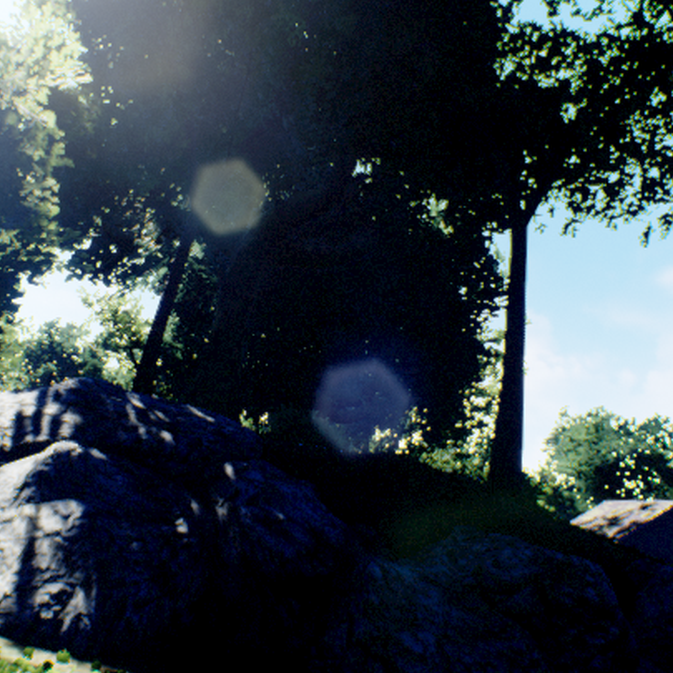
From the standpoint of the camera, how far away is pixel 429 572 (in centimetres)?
766

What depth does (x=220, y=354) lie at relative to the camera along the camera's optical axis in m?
24.7

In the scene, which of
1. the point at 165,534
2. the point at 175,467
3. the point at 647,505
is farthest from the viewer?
the point at 647,505

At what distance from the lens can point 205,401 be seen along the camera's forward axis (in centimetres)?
2353

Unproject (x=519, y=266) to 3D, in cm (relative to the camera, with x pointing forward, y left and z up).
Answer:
(1572, -517, 207)

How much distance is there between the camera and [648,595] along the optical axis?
10.5m

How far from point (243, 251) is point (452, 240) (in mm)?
10686

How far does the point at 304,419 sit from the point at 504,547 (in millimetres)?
6834

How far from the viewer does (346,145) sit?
2412cm

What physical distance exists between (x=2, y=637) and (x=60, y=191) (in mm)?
26211

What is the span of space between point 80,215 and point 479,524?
76.1ft

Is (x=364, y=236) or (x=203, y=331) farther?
(x=203, y=331)

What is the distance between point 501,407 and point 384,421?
32.8 metres

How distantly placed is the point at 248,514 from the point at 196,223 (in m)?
16.6

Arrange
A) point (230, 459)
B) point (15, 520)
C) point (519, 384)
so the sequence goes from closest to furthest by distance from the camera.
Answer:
point (15, 520), point (230, 459), point (519, 384)

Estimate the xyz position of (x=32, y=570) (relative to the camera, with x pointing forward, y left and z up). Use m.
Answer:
(5.57, 3.22, -2.45)

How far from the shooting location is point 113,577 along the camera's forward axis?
5.90m

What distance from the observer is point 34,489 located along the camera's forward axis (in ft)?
21.1

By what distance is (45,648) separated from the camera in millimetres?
5113

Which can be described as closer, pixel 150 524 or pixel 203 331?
pixel 150 524

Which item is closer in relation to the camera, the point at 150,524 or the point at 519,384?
the point at 150,524

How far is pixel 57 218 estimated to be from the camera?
25131mm

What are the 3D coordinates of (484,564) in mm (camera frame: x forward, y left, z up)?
(7793, -1962, -3050)
